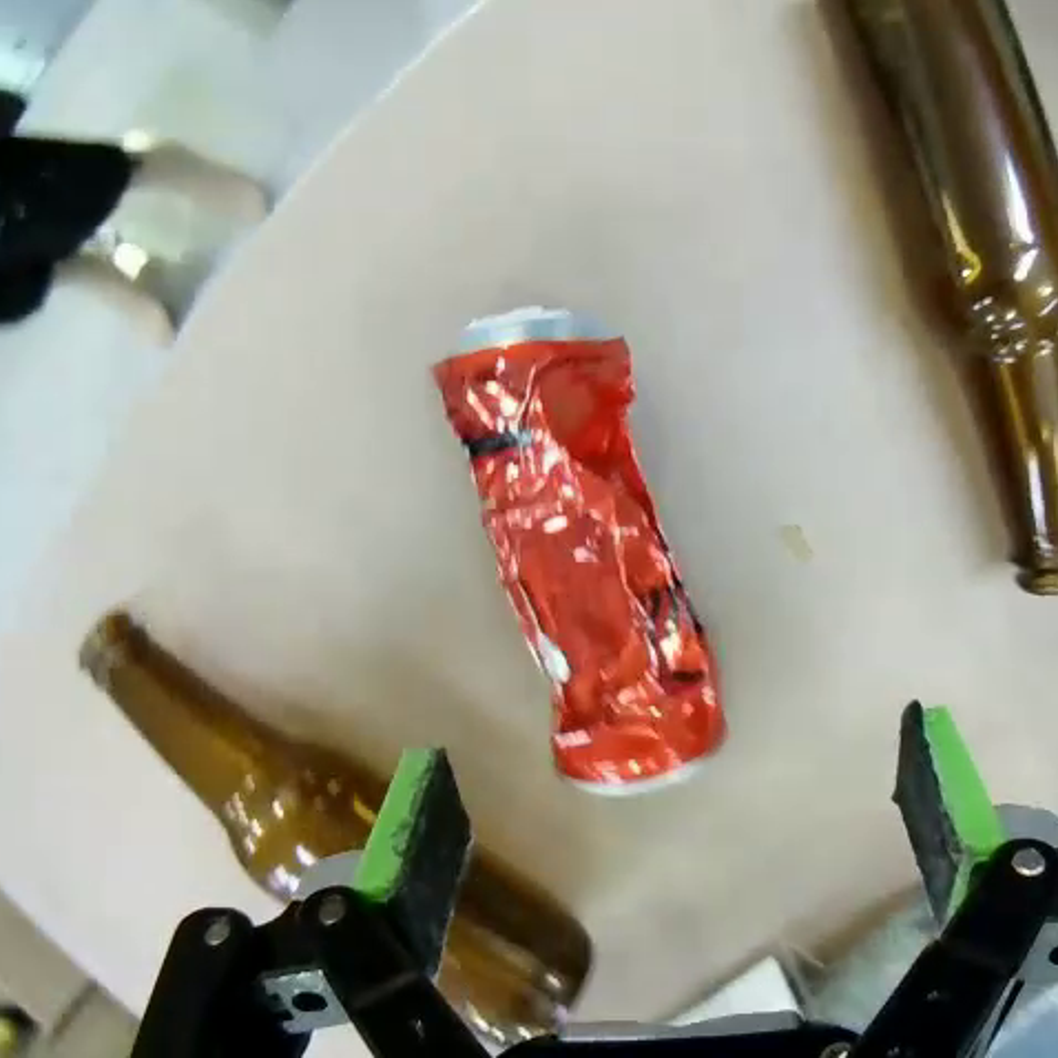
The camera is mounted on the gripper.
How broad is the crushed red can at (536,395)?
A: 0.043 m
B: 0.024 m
A
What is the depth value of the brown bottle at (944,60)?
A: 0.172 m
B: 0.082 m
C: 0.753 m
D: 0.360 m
A
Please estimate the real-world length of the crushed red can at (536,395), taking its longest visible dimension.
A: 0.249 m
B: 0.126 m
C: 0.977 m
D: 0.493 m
B
